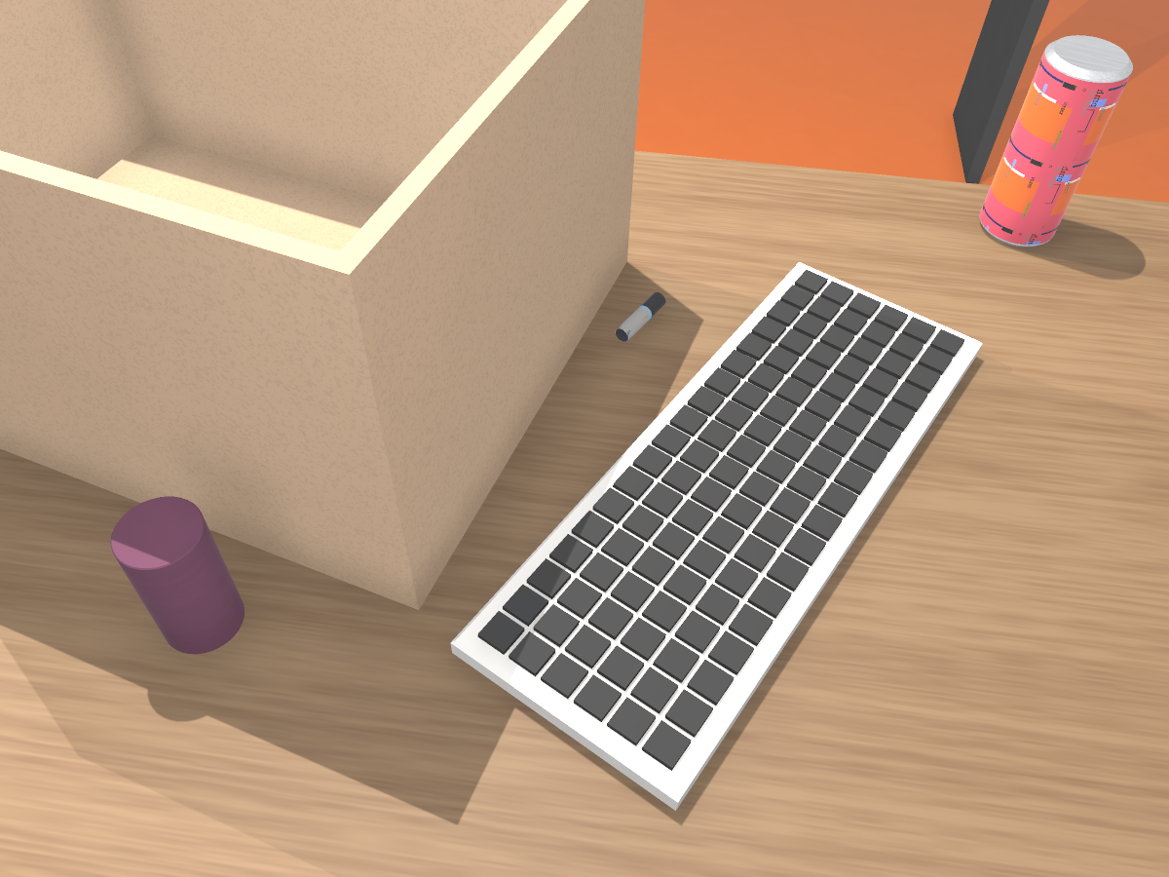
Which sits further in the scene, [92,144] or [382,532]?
[92,144]

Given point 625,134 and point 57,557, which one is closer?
point 57,557

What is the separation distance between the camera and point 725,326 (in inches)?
25.23

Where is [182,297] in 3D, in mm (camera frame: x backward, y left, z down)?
(-381, 156, -55)

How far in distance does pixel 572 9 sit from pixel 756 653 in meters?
0.32

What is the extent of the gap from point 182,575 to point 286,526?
6.5cm

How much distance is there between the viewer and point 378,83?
2.109ft

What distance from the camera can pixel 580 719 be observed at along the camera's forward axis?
449mm

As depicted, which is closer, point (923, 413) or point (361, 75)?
point (923, 413)

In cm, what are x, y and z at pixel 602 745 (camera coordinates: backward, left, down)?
(-44.2, -0.8, 13.8)

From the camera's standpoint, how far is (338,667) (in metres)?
0.48

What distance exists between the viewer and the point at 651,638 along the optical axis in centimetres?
47.3

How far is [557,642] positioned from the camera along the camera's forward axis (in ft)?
1.54

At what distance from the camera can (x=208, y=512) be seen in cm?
51.4

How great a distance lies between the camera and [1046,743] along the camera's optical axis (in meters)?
0.46

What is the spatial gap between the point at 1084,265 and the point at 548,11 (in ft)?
1.35

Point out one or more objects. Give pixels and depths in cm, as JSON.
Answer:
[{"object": "battery", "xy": [640, 317], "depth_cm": 63.1}, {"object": "cylinder", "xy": [178, 573], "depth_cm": 43.2}]

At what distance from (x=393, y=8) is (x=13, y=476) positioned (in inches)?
13.82
